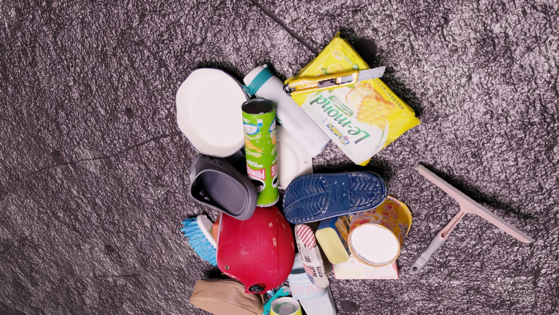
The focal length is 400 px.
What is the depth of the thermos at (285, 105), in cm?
85.7
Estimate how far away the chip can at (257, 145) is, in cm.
86.5
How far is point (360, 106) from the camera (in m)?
0.77
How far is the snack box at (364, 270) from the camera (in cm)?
97.1
